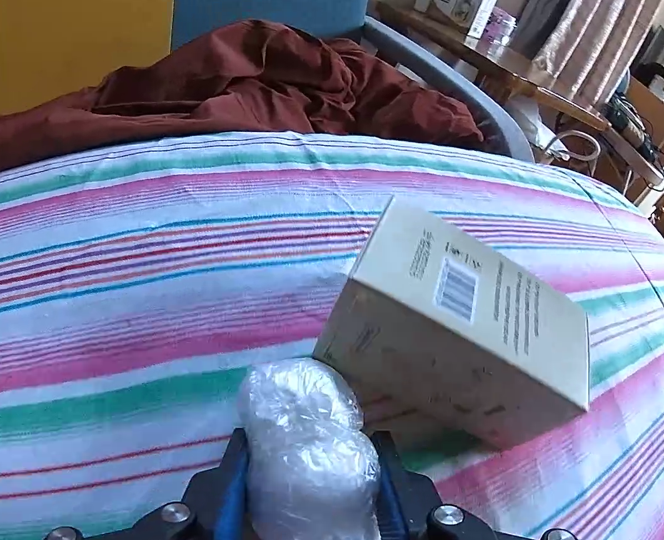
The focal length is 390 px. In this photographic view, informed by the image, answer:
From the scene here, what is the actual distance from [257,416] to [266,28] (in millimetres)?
397

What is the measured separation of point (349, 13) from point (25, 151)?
0.687 meters

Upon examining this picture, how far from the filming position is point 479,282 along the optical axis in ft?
0.419

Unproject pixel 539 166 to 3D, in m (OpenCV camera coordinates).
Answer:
(0.229, -0.124, 0.374)

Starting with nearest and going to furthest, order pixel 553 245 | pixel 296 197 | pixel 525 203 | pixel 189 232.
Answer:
pixel 189 232 → pixel 296 197 → pixel 553 245 → pixel 525 203

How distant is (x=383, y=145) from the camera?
279 mm

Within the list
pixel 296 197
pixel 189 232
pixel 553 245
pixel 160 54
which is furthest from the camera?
pixel 160 54

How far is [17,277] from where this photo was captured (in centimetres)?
13.1

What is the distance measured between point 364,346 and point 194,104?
27.2 cm

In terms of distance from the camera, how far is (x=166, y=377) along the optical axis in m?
0.125

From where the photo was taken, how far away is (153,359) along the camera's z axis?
0.128m

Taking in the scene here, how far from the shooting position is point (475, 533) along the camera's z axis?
0.062 m

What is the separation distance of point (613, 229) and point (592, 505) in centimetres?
32.5

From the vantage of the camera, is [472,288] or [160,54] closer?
[472,288]

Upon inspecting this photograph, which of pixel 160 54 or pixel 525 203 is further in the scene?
pixel 160 54

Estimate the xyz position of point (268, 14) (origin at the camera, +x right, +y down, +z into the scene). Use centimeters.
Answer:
(-10.6, -48.5, 59.6)

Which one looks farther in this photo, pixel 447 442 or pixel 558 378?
pixel 447 442

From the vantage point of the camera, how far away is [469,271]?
5.11 inches

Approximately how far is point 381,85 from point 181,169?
13.62 inches

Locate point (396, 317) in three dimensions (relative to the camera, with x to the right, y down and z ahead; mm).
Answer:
(20, 14, 115)

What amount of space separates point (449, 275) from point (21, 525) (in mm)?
169

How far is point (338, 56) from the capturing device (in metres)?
0.428

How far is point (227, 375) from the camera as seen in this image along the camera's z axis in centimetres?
13.3
